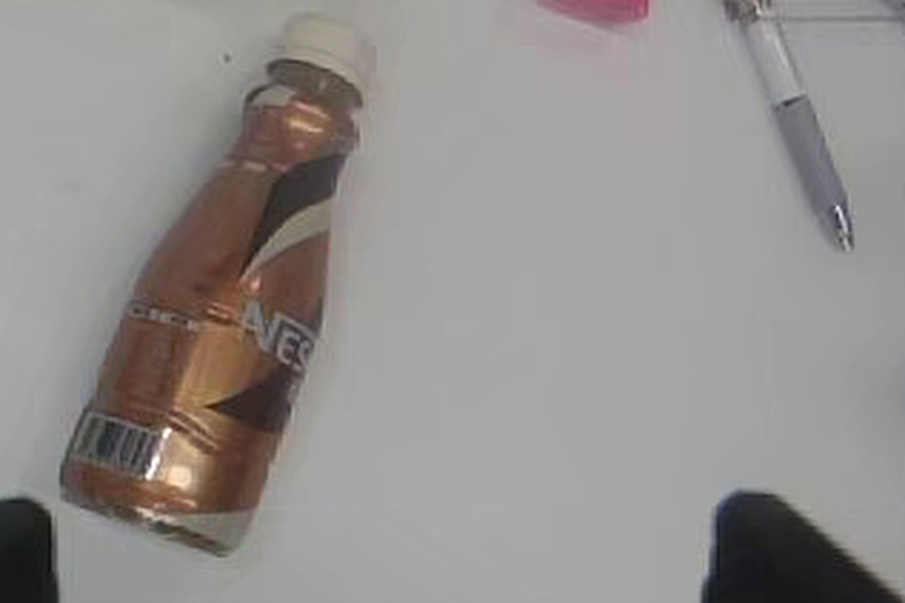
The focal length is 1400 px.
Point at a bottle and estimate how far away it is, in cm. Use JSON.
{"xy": [172, 444], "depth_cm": 39.1}
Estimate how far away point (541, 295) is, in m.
0.476
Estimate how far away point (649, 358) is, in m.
0.478
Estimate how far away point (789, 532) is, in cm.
10.9
